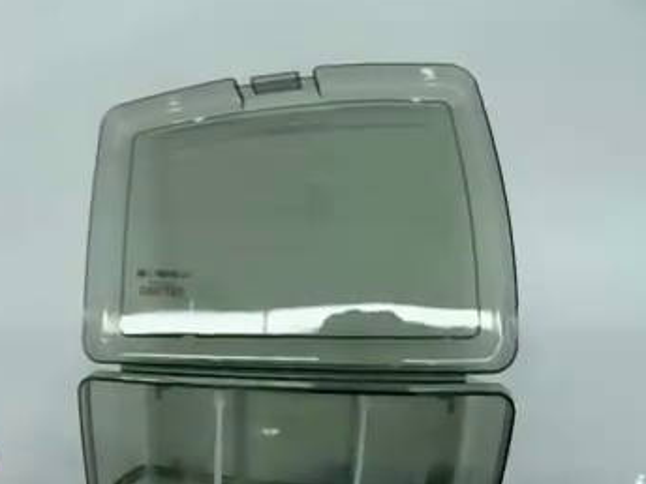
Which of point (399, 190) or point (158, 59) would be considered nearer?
point (399, 190)

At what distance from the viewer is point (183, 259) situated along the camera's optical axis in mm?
148

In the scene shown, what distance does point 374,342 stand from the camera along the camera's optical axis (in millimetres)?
133

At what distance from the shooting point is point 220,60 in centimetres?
19.2

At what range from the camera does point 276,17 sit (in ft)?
0.635

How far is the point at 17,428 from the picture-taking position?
0.556ft

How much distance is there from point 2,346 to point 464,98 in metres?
0.280

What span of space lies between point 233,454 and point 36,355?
5.12 inches

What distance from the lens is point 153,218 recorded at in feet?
0.501

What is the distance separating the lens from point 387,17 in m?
0.188

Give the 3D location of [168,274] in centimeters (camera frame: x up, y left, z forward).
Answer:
(-1.2, 6.0, 14.7)

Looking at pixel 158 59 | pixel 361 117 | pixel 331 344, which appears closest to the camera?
pixel 331 344

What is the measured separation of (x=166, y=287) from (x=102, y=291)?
2.8 centimetres

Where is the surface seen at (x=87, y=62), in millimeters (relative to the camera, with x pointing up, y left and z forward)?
(124, 136, 204)

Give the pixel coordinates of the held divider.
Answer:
(216, 451)

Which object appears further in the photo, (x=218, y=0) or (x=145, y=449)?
(x=218, y=0)

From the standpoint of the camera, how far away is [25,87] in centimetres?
20.9

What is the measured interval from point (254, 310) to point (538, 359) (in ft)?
0.416
